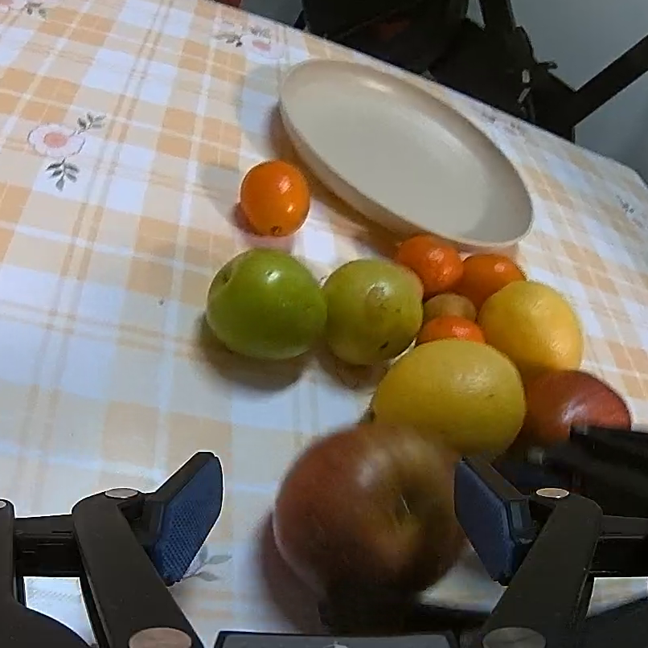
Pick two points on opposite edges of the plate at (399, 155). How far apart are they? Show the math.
Actual size ≈ 19.1 cm
Opposite edges: (282, 83), (526, 233)
Apparent size = √((526 - 282)² + (233 - 83)²) = 286 px
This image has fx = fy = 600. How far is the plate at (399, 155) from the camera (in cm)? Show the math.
Distance from the camera = focal length · actual size / apparent size = 600 · 19.1 / 286 = 40.1 cm
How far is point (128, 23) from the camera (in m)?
0.386
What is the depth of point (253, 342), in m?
0.230
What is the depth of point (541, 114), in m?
1.246
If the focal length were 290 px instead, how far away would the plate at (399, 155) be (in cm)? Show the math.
Distance from the camera = focal length · actual size / apparent size = 290 · 19.1 / 286 = 19.4 cm
